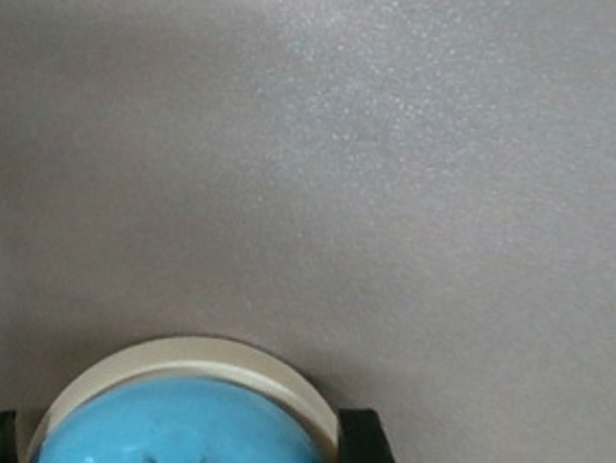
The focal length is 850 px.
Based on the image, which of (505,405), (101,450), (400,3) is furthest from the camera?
(505,405)

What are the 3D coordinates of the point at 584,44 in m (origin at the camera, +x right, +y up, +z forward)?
(0.052, 0.036, 0.163)

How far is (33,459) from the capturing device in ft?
0.46

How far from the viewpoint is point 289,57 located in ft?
0.50

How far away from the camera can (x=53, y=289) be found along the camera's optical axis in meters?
0.15

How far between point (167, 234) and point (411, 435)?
0.06 metres

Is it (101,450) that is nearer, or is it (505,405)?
(101,450)

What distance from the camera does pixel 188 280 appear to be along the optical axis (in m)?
0.16

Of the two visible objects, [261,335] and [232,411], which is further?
[261,335]

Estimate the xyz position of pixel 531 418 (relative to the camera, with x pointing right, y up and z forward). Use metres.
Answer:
(0.044, -0.037, 0.178)

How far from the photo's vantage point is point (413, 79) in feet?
0.52

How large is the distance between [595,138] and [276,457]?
86 millimetres

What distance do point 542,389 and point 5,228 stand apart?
0.358 ft

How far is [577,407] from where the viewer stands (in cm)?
17.9

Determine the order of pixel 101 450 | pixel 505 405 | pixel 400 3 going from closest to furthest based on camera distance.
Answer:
1. pixel 101 450
2. pixel 400 3
3. pixel 505 405

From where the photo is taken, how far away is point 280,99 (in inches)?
6.10

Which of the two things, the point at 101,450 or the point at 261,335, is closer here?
the point at 101,450

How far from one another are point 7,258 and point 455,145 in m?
0.09

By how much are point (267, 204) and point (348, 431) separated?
42 millimetres

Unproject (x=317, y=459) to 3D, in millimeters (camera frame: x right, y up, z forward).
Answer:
(1, -38, 146)

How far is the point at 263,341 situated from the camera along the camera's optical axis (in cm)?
16.4

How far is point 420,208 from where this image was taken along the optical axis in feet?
0.54
